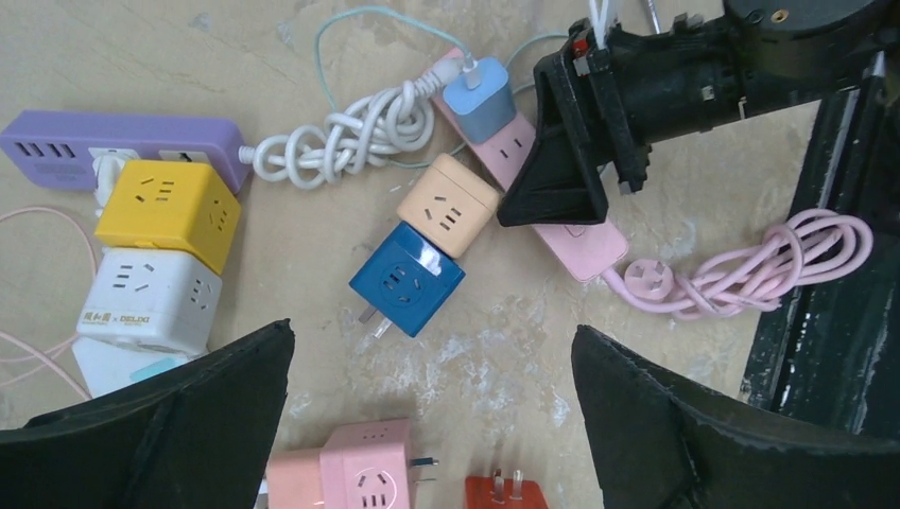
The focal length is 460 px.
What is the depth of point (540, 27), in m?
0.384
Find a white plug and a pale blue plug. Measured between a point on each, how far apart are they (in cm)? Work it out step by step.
White plug: at (151, 302), depth ~ 28.3 cm
Pale blue plug: at (482, 106), depth ~ 29.3 cm
Offset across the image ~ 24.3 cm
Depth offset = 29.3 - 28.3 = 1.0 cm
Total distance = sqrt(offset across the image**2 + depth offset**2) = sqrt(24.3**2 + 1.0**2) = 24.3 cm
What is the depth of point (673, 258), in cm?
38.1
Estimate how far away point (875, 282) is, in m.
0.384
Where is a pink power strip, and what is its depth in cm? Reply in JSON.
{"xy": [589, 248], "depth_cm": 31.4}
